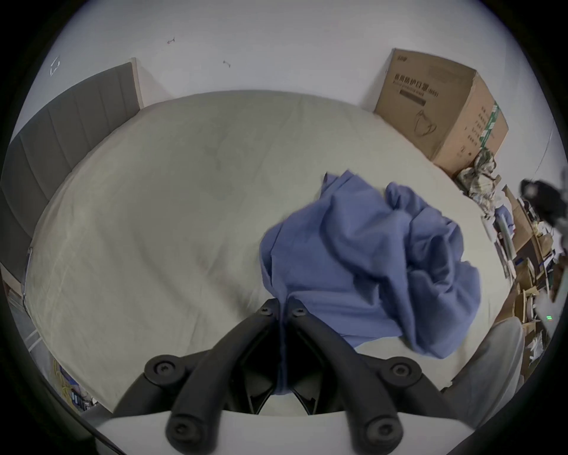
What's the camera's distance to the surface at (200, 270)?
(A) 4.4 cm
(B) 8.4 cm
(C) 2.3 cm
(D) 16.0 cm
D
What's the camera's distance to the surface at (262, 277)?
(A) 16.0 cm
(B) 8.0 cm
A
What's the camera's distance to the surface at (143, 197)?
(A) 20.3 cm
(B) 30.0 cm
A
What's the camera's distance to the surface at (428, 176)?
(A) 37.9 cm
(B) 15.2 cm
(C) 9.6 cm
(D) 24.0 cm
A
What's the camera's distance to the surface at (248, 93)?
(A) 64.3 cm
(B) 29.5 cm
A
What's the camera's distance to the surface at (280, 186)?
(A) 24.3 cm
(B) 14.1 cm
A
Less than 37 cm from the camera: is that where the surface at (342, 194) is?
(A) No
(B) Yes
B
